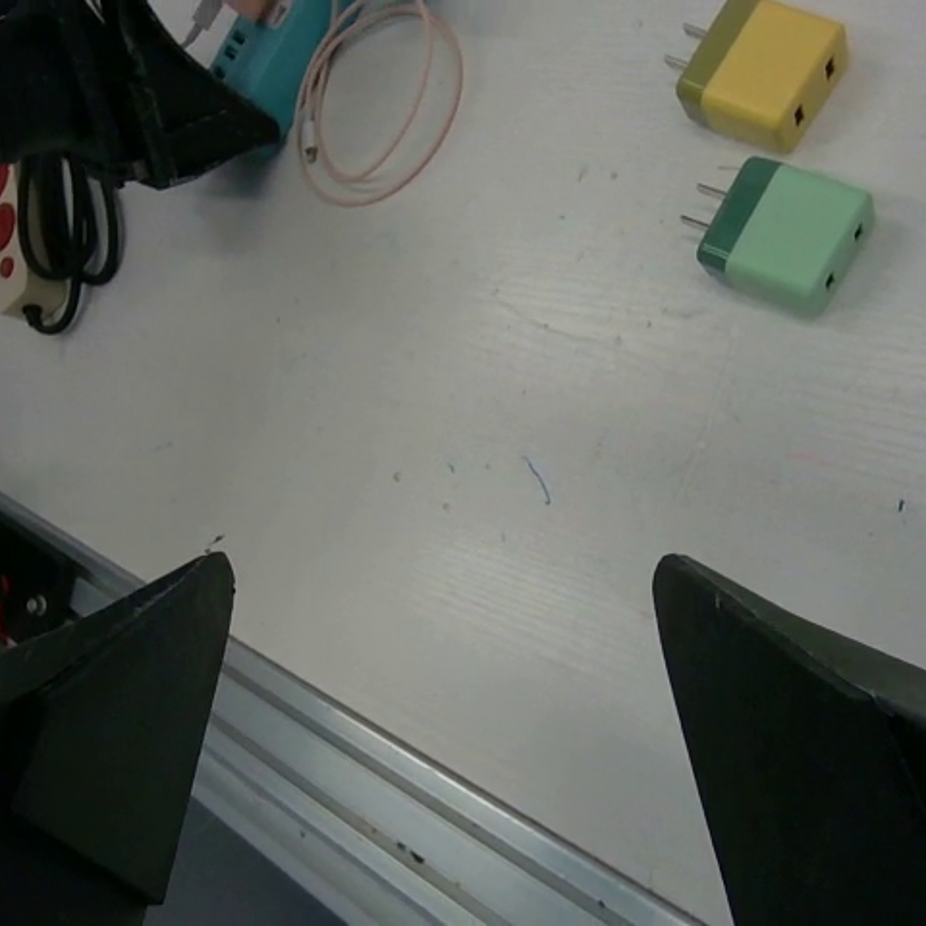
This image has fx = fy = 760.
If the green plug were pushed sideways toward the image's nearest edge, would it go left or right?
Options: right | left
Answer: right
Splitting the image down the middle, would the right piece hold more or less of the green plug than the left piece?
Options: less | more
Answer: more
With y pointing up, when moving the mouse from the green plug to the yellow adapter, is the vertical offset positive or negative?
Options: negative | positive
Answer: positive
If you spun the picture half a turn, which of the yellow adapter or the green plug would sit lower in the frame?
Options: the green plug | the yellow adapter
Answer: the yellow adapter
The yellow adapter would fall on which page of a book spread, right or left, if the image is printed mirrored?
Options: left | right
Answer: left
